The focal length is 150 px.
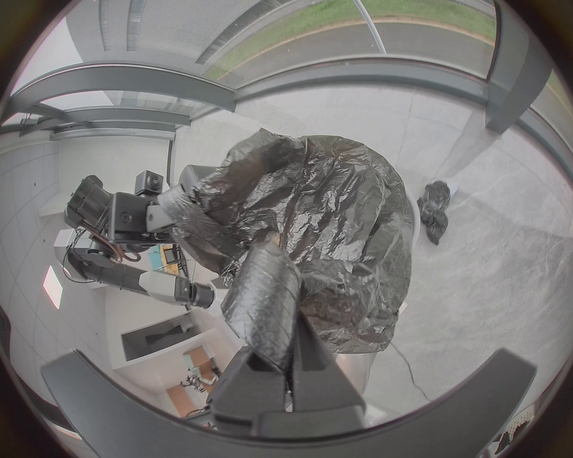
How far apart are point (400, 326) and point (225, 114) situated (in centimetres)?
179.0

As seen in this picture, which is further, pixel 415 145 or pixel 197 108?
pixel 197 108

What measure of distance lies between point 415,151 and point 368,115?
21.1 cm

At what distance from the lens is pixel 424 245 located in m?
0.40

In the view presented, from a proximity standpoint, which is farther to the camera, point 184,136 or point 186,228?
point 184,136

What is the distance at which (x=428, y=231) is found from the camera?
0.35 meters

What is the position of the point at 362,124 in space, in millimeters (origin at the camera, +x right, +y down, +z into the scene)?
(281, -386, 468)

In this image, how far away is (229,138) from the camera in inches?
41.95

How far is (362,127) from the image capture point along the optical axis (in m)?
0.47

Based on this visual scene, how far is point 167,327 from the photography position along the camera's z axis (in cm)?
399.6

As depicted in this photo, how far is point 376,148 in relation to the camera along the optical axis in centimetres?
45.6

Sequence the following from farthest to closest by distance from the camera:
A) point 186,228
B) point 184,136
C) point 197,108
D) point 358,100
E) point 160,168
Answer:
point 160,168 > point 184,136 > point 197,108 > point 358,100 > point 186,228

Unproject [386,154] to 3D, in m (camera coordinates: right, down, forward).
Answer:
(0.338, -0.256, 0.439)

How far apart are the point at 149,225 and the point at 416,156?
25.63 inches

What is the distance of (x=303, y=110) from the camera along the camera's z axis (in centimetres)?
61.9

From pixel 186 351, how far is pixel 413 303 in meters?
5.68

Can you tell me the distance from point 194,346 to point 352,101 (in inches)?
237.53

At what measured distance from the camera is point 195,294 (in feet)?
1.39

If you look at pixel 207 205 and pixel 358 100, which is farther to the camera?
pixel 358 100

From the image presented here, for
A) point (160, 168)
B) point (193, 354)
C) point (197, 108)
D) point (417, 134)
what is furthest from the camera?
point (193, 354)

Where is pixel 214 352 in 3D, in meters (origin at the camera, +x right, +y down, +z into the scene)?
(-2.261, 3.824, 3.771)

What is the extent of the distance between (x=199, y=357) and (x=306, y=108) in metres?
5.86

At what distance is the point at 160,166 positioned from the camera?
2.65 metres
